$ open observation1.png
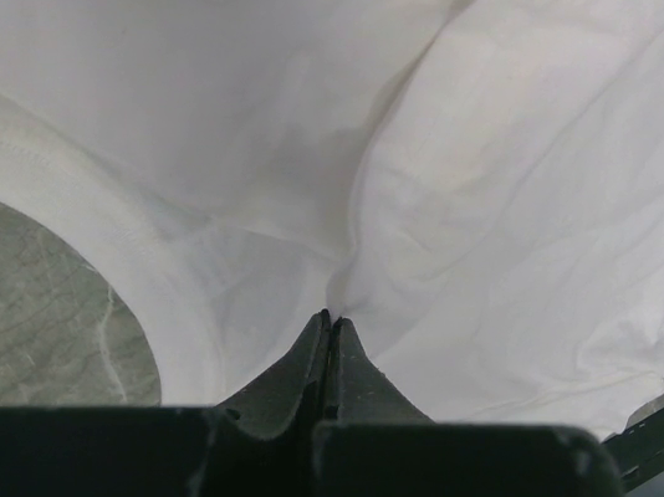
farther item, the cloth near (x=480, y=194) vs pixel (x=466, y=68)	cloth near (x=480, y=194)
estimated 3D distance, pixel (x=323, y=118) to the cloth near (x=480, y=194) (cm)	7.6
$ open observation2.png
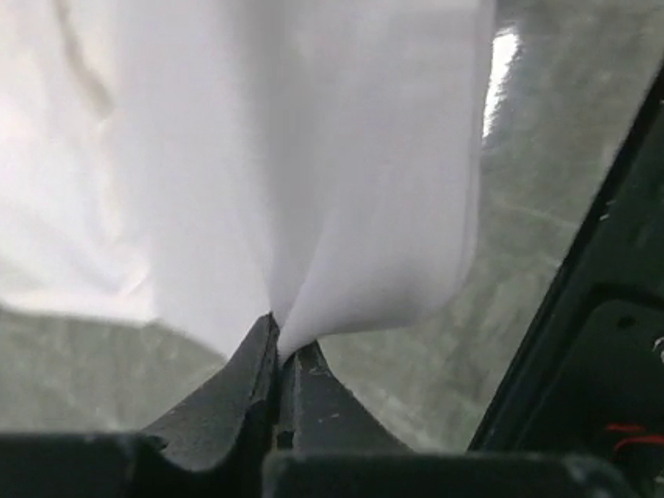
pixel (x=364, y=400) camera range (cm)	29.5
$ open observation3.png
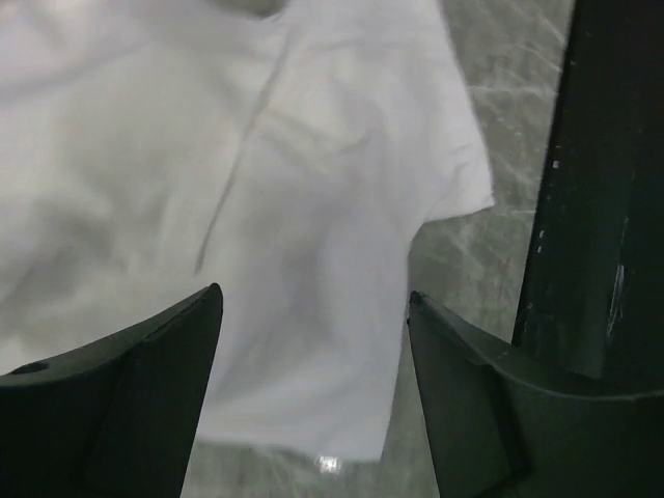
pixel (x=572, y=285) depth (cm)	28.8
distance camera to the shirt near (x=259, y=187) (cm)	26.2
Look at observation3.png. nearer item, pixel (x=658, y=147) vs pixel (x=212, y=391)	pixel (x=212, y=391)
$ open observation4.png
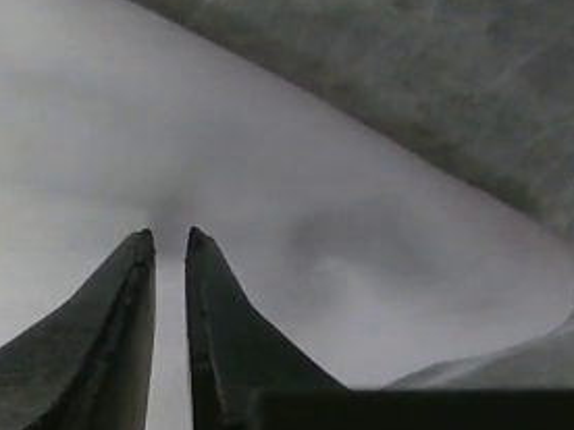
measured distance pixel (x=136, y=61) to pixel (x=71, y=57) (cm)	1.0
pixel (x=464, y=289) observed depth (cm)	18.7
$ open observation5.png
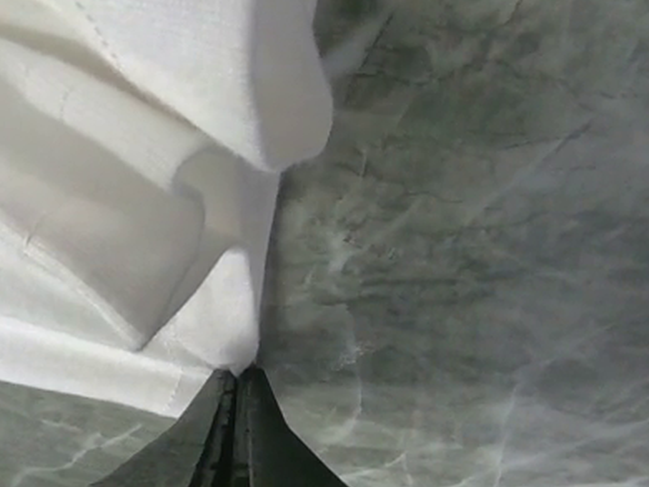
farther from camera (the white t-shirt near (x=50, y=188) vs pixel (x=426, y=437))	pixel (x=426, y=437)
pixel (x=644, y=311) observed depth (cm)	11.0
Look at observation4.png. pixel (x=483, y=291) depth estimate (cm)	18.9
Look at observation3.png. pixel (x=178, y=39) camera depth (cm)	25.9
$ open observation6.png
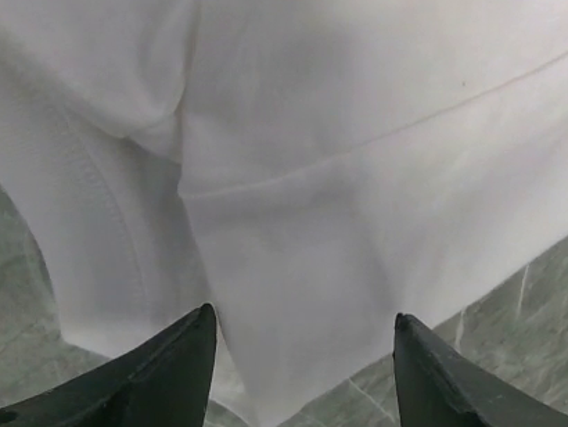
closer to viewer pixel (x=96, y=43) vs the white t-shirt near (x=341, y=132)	pixel (x=96, y=43)
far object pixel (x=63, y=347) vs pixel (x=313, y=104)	pixel (x=63, y=347)
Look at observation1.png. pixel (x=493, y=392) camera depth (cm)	30.1
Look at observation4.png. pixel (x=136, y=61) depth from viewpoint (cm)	12.9
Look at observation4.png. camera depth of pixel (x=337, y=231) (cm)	17.2
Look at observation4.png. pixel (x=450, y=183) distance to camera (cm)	17.1
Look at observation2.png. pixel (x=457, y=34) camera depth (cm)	21.9
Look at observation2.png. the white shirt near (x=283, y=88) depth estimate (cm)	23.2
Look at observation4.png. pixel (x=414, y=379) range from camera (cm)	22.2
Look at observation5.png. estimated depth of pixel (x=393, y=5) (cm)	7.7
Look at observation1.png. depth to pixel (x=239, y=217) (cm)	18.4
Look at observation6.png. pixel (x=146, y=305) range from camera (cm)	15.8
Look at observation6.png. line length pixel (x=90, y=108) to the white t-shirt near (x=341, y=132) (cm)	5.9
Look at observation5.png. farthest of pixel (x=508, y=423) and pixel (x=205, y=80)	pixel (x=508, y=423)
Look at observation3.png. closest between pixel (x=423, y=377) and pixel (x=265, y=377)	pixel (x=423, y=377)
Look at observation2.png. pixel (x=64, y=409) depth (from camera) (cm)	31.1
